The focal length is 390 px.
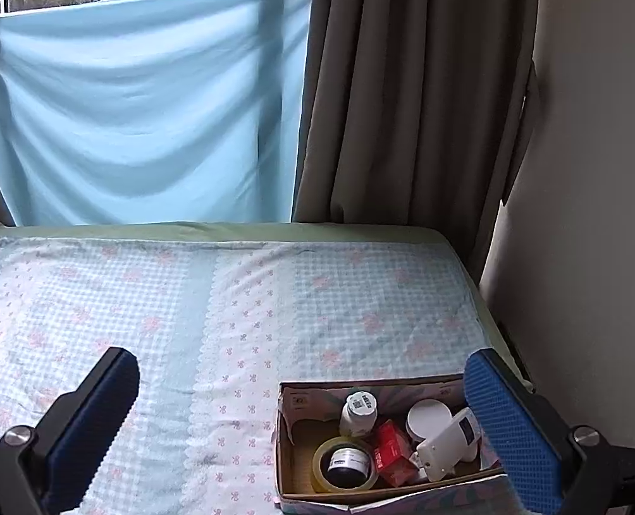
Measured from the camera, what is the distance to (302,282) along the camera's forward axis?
84.1 centimetres

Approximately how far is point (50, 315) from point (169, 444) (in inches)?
16.71

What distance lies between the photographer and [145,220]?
1223 millimetres

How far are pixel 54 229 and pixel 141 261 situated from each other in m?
0.37

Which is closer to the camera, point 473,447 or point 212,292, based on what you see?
point 473,447

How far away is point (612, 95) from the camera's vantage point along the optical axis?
53.8 cm

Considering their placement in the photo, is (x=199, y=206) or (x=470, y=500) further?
(x=199, y=206)

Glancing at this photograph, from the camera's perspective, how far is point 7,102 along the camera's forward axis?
90.1 cm

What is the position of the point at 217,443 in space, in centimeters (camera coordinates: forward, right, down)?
(54.5, -15.2, 29.3)

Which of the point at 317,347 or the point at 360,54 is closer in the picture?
the point at 317,347

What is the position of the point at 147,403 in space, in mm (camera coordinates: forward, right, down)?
(583, -285, 252)

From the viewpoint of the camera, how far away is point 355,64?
0.80m

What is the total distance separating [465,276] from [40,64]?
1.38m

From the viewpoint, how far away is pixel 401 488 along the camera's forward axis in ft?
1.35

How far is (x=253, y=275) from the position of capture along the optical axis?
2.796 ft

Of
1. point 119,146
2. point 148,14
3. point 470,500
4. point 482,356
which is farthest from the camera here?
point 119,146

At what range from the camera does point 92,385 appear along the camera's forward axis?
0.09 metres

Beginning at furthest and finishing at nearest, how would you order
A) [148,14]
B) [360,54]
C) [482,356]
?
[148,14] → [360,54] → [482,356]

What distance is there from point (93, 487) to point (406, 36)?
1071 mm

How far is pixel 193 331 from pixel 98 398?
2.190ft

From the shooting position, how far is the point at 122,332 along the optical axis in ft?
2.28

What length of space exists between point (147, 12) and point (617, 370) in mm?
1409

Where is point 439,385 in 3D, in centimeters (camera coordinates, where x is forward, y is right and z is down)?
(54.9, 18.6, 19.4)
